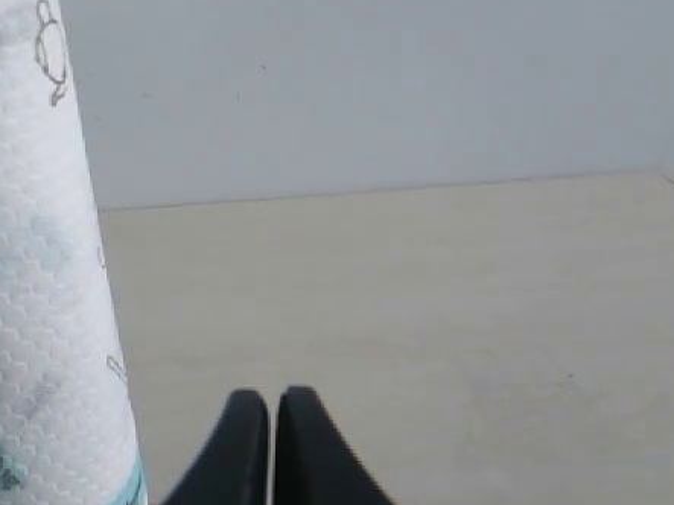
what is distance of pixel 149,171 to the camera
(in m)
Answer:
Approximately 0.667 m
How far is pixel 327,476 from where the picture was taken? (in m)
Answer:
Approximately 0.089 m
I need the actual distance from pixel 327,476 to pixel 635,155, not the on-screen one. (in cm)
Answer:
Approximately 68.1 cm
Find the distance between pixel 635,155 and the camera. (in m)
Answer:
Approximately 0.705 m
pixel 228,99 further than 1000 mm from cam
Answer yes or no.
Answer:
No
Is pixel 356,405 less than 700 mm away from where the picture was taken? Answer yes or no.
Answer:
Yes
